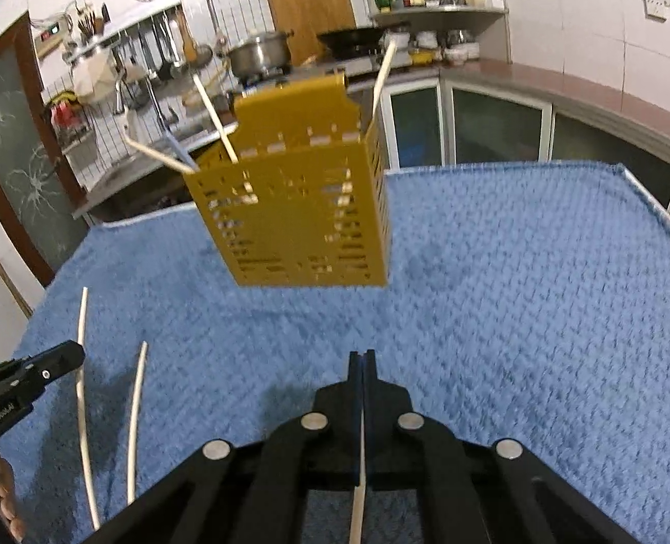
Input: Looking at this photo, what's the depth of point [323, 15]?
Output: 122.2 cm
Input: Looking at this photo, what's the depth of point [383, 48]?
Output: 118.4 cm
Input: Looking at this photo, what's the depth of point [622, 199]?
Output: 28.0 cm
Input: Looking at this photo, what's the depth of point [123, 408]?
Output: 22.5 cm
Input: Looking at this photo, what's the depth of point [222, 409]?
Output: 21.3 cm
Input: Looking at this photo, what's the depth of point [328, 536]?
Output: 13.5 cm
